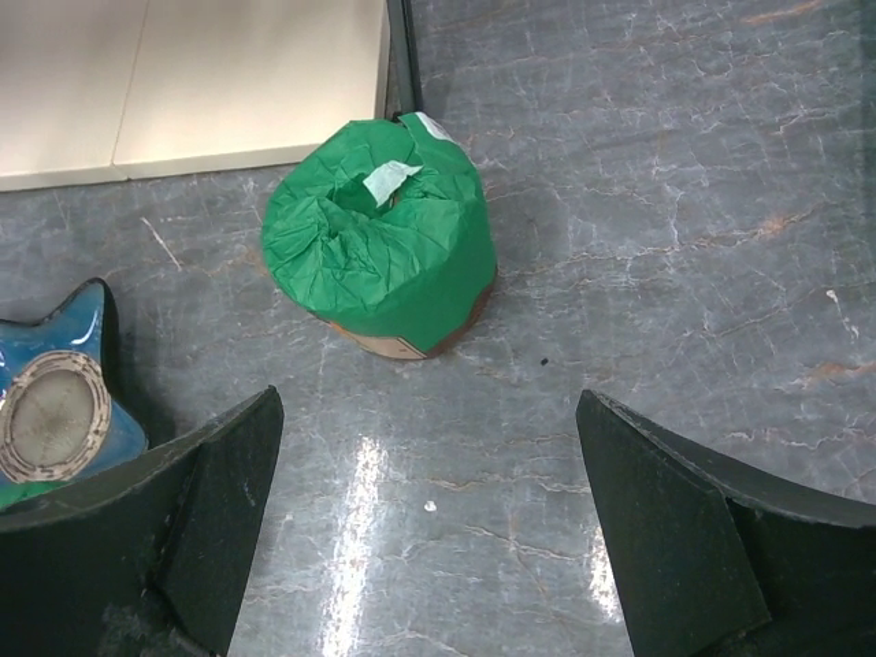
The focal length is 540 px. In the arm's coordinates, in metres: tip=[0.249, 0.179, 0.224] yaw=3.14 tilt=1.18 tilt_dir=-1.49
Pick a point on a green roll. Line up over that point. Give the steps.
Green roll: at (379, 253)
Spot straight below the gripper: (500, 456)
Error right in the picture ~ -0.041 m
Error up in the picture ~ 0.088 m
Picture right, in the arm's axes = (cos(yaw), sin(yaw)) = (cos(3.14), sin(3.14)) = (-1.000, 0.002)
Picture up, in the arm's axes = (-sin(yaw), cos(yaw)) = (-0.002, -1.000)
Move = error right * picture right + error up * picture up = -0.041 * (-1.000, 0.002) + 0.088 * (-0.002, -1.000) = (0.041, -0.088) m
Target = tip + move = (0.249, 0.179) + (0.041, -0.088) = (0.290, 0.091) m
Length of the move = sqrt(0.041**2 + (-0.088)**2) = 0.097 m
Lined up before the move (within 0.02 m)? 0.097 >= 0.02, so no
